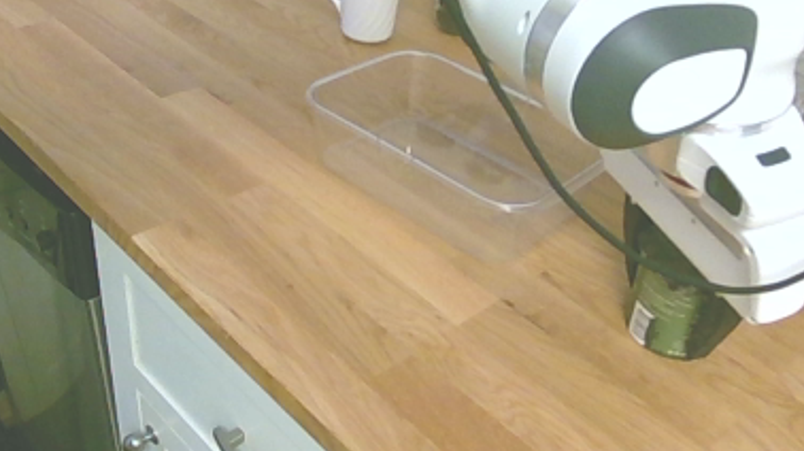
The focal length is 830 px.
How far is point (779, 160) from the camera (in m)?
0.49
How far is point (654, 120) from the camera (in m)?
0.43
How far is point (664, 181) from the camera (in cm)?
58.6
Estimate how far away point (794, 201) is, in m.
0.48
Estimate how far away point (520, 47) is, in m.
0.47
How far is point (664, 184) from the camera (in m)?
0.59
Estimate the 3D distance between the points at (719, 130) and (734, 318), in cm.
16.3
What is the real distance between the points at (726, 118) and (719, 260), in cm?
10.5
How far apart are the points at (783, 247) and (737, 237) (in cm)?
3.6
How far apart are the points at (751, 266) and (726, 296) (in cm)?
5.8
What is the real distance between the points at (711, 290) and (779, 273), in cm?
8.2
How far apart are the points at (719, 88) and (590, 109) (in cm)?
7.0
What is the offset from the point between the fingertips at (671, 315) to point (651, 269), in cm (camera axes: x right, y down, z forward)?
-0.9, -3.7, 1.9
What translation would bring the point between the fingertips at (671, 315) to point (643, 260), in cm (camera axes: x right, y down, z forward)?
-2.0, -4.4, 0.8
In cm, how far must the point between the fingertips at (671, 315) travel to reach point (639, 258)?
5.2
